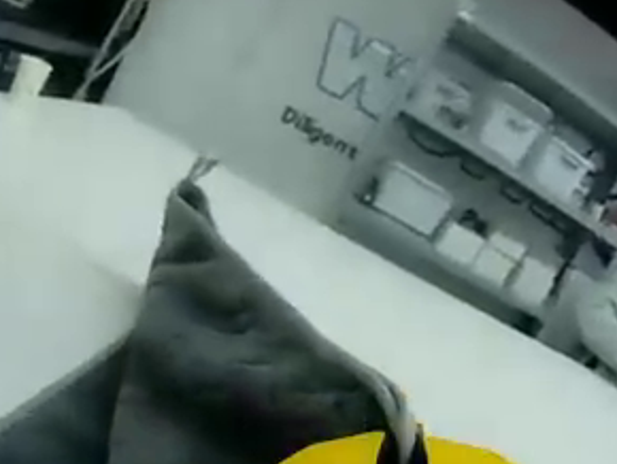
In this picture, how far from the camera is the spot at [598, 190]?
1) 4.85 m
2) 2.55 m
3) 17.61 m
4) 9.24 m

2

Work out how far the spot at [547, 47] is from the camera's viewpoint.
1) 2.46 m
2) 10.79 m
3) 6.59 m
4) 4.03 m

1

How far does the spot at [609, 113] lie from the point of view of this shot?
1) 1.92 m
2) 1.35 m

1

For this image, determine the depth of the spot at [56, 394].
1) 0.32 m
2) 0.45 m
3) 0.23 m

3

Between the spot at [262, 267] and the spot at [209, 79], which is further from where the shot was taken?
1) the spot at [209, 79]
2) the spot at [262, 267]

1

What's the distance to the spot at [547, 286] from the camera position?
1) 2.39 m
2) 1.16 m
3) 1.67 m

1

